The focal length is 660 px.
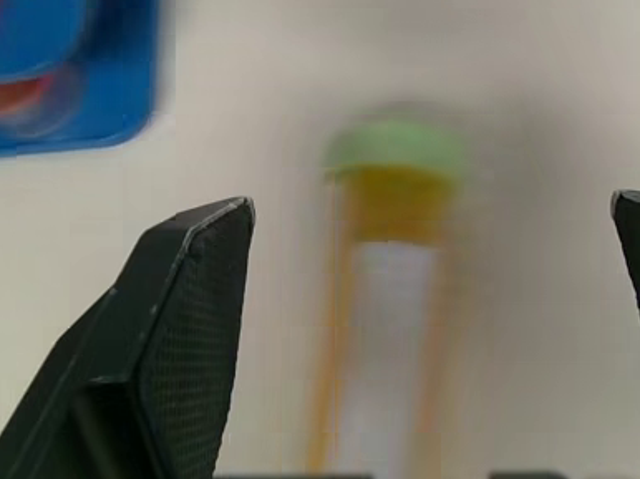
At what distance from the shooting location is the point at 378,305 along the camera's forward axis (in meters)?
0.160

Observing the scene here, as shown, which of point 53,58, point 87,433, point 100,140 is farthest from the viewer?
point 100,140

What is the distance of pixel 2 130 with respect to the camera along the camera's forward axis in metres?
0.191

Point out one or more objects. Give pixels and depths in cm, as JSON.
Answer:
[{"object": "tube", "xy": [385, 277], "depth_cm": 16.1}]

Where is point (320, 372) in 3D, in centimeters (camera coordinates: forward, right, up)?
(15.9, 0.0, -3.1)

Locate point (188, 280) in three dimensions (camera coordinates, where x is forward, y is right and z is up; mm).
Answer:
(76, -15, -5)

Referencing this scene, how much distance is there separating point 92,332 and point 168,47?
14.7 centimetres

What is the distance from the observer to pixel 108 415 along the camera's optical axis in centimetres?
6.5

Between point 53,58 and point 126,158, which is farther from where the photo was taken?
point 126,158

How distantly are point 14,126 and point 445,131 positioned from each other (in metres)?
0.119

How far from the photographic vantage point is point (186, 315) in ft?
0.247

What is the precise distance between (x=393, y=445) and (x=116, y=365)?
0.101 m

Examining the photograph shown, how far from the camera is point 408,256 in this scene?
0.161m

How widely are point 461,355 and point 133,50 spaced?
0.416 feet

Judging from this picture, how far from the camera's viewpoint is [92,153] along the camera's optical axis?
193 mm

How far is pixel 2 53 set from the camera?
0.153 m

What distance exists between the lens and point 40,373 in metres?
0.067
